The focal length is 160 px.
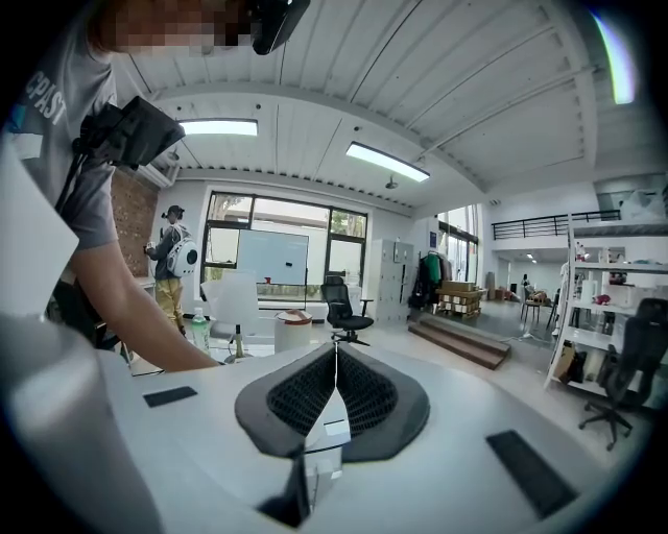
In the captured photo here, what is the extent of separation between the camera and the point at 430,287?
3668mm

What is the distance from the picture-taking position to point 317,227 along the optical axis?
3425mm

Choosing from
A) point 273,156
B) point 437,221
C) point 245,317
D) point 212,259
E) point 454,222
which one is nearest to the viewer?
point 245,317

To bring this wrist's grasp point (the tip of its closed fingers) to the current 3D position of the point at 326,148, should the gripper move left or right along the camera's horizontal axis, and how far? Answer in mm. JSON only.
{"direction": "left", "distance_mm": 115}

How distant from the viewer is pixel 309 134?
1.71m

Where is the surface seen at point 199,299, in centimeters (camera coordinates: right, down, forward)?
(-260.4, 66.0, 247.6)

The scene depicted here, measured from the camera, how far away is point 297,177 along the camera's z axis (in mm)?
2874

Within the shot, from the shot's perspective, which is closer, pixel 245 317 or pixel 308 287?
pixel 245 317

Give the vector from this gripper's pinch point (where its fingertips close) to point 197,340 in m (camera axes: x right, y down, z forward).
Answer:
(-0.535, 0.244, 0.368)

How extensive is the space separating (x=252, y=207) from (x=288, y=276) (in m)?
1.69

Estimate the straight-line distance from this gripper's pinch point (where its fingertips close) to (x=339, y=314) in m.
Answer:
2.42

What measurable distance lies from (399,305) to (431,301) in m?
1.14

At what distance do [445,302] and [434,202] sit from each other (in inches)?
92.90

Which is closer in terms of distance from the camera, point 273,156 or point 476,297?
point 273,156

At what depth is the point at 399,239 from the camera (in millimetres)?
3318

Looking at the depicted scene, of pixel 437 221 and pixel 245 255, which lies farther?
pixel 437 221

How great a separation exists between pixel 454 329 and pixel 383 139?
11.222ft

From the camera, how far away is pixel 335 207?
3503 millimetres

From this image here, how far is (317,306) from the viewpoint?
123.22 inches

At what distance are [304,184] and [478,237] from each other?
6.47m

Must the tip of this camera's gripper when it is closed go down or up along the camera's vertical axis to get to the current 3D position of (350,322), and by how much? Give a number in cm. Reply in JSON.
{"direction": "down", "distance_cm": 75.1}

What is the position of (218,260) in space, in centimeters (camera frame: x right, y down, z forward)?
(-240.5, -11.6, 285.1)

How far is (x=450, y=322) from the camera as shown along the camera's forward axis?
2738mm

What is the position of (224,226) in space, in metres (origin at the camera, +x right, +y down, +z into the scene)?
(-2.249, -0.801, 2.816)

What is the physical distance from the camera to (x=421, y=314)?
11.135ft

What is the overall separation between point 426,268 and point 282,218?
3.60m

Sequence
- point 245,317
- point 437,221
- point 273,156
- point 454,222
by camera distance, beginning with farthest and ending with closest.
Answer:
1. point 454,222
2. point 437,221
3. point 273,156
4. point 245,317
